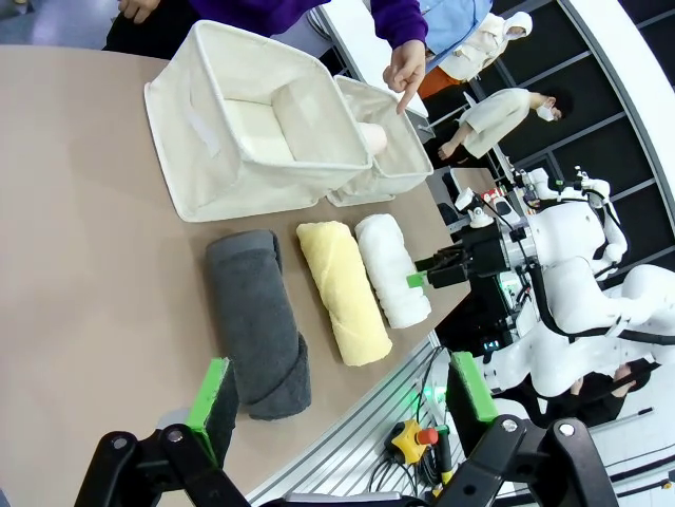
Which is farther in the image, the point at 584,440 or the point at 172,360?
the point at 172,360

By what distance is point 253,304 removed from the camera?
39.2cm

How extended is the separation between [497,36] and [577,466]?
10.072 ft

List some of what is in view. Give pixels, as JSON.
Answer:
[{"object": "pale pinkish roll", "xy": [369, 136]}]

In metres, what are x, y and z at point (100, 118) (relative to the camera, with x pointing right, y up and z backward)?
(-0.287, 0.171, -0.381)

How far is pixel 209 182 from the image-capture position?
408 mm

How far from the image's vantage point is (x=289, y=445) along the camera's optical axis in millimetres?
431

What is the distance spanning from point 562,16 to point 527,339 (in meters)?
4.277

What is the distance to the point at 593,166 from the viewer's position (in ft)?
11.695

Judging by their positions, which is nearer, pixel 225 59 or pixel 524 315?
pixel 225 59

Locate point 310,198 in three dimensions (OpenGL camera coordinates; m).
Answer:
(-0.042, 0.098, -0.603)

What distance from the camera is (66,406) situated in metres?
0.259

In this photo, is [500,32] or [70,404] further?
[500,32]

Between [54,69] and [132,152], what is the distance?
16.3 centimetres

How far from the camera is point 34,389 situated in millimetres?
240

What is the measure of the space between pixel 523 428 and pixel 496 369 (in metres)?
0.926

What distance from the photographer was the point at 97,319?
31.4cm

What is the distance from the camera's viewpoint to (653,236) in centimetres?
327.7
